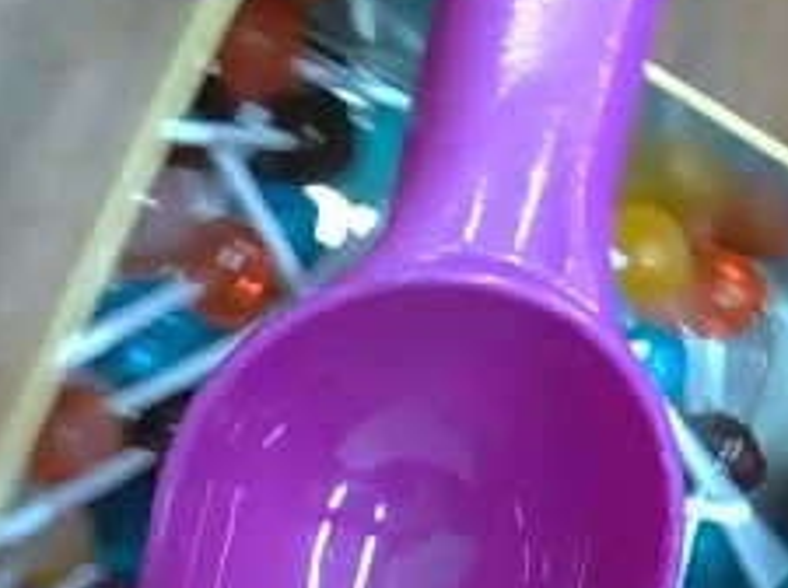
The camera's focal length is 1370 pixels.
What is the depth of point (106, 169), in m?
0.20
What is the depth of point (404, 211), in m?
0.14
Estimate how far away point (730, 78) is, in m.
0.23
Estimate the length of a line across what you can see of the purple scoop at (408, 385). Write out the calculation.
True size: about 4.4 cm
Opposite edges: (241, 353), (667, 435)
Size in pixels = sqrt((667 - 241)^2 + (435 - 353)^2) = 434 px
